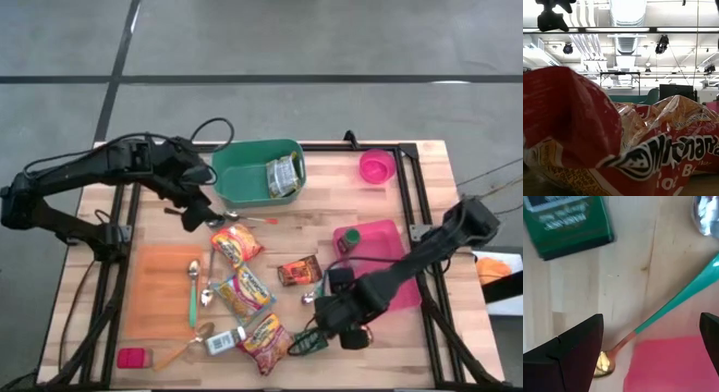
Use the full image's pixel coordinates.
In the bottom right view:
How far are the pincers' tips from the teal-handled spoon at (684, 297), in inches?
2.3 inches in a straight line.
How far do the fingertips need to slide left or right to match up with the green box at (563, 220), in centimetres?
6.2 centimetres to the left, approximately.
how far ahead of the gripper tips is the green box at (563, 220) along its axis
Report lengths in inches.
The green box at (563, 220) is 1.3 inches ahead.
